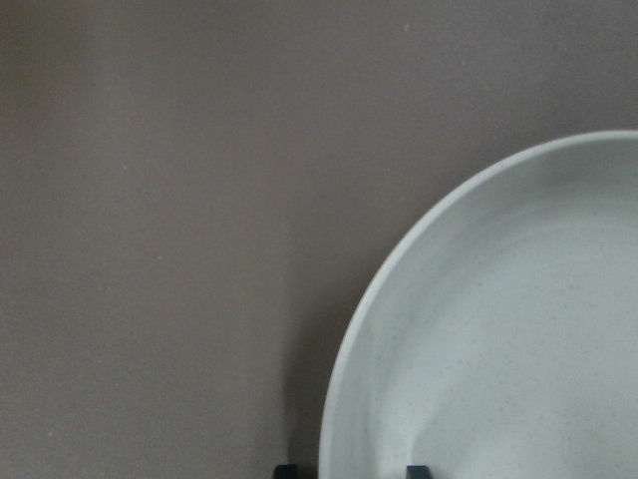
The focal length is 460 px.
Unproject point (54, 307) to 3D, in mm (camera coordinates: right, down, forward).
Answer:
(-86, 21, 151)

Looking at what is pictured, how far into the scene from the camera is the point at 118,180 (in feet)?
0.506

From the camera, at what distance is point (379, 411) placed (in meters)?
0.152

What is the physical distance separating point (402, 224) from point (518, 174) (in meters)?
0.041

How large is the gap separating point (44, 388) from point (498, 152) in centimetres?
17.3

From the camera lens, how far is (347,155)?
16.1cm

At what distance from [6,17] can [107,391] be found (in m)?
0.128

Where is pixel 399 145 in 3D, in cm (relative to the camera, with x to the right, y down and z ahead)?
(2.8, -3.4, 16.3)

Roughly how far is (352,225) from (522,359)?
0.244 ft

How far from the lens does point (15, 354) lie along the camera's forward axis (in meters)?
0.149

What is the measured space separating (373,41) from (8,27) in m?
0.123

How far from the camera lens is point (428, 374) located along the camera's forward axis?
0.156 metres

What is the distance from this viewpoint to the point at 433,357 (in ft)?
0.512

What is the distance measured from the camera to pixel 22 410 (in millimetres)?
149

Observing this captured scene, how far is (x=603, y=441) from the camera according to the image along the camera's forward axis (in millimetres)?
158

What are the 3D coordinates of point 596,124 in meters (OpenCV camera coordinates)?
(0.102, -0.043, 0.170)

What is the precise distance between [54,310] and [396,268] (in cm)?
11.2

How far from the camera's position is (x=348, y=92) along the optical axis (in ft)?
0.532
